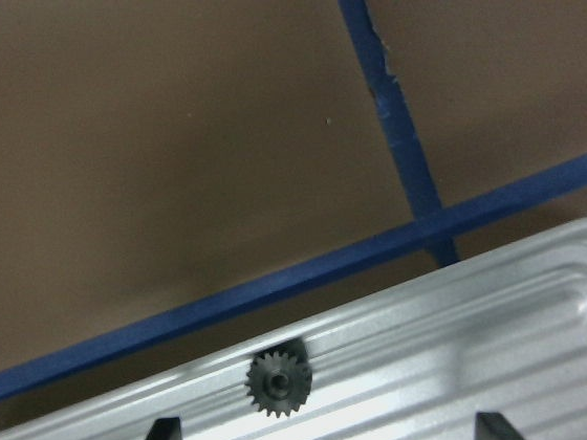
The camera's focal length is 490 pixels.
* **gripper advance to level with the tray located at (x=540, y=257):** 0.7 cm
* **bearing gear pixel:** (x=277, y=382)
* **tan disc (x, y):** not found
